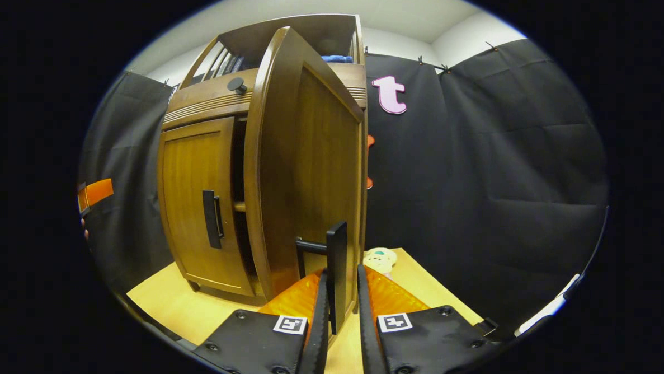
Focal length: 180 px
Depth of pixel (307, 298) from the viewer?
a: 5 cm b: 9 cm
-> b: 9 cm
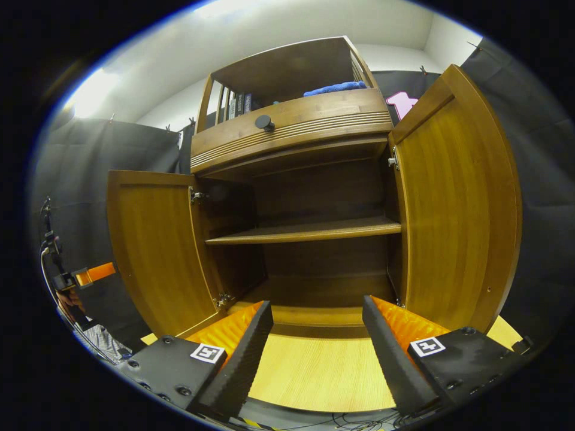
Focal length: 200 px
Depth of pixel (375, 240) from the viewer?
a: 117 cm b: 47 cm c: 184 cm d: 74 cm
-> d: 74 cm
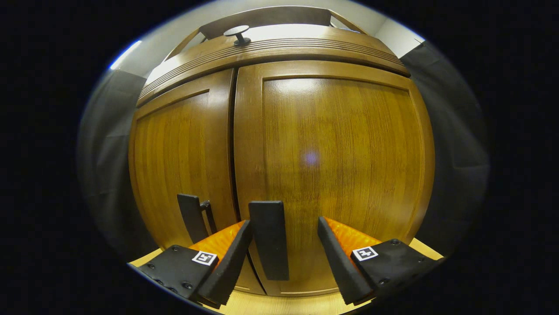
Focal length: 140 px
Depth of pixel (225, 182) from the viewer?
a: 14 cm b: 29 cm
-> a: 14 cm
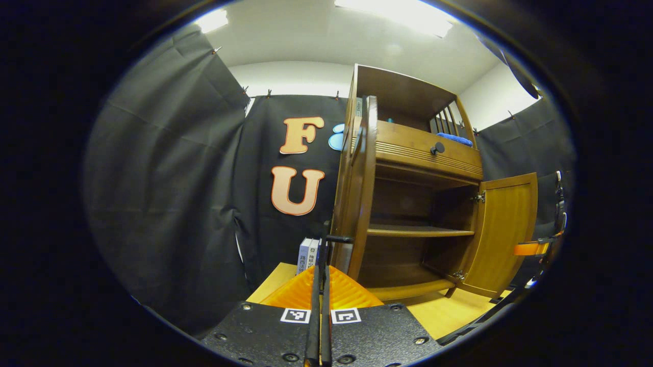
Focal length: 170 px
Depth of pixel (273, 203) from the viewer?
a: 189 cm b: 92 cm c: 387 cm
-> b: 92 cm
